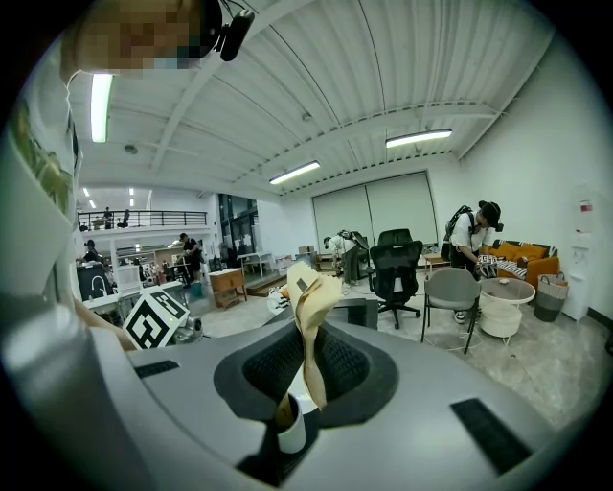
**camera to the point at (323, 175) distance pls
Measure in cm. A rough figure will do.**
402 centimeters

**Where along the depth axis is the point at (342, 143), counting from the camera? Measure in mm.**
2567 millimeters

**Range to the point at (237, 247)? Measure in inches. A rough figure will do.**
222 inches

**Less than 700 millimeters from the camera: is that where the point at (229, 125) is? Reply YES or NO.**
NO

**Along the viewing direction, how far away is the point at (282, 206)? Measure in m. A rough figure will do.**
5.24 meters

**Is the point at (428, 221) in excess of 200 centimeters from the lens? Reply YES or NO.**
YES

